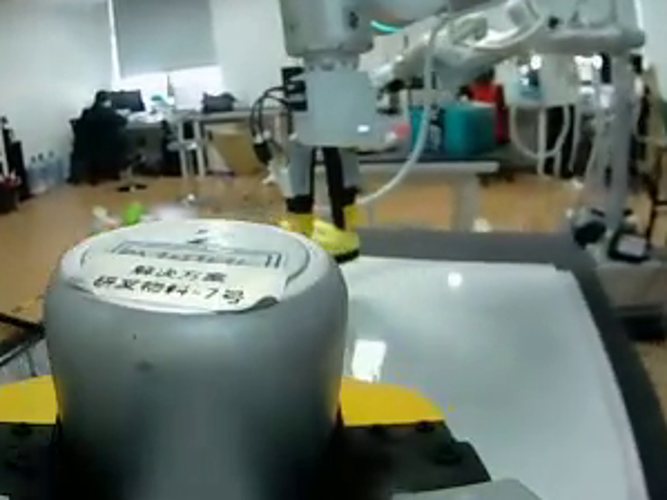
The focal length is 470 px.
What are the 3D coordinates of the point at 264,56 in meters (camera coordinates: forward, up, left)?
(5.003, 2.179, 0.728)

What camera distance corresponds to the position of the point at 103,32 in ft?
17.09

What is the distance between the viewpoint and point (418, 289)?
59.5 centimetres

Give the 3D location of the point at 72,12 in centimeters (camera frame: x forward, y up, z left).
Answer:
(466.7, 295.0, 315.0)

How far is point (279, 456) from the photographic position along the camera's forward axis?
7.2 cm

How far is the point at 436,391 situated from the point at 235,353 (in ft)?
1.21

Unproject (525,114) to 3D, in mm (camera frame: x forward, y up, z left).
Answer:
(4327, 1233, -1976)

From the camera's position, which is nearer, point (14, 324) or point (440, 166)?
point (14, 324)

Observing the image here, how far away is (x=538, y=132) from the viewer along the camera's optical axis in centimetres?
428.5

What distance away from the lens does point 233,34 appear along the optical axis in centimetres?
495.9

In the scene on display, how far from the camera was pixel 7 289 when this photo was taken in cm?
230.1

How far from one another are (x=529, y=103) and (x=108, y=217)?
12.509ft

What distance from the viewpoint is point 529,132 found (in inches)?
172.07

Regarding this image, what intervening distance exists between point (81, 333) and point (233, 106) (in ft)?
18.17

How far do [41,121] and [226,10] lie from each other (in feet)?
8.53

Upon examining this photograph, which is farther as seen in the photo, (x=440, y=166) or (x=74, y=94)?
(x=74, y=94)

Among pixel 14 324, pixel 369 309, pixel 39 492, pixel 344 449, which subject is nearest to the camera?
pixel 39 492

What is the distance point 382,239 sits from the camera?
77.2 centimetres

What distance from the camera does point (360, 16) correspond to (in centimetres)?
43.0

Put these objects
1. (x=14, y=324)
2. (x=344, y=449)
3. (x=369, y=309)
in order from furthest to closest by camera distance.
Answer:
(x=369, y=309) > (x=14, y=324) > (x=344, y=449)

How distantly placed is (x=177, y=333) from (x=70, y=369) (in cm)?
2.1

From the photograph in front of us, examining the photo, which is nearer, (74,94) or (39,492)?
(39,492)

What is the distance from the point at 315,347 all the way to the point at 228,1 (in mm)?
5654
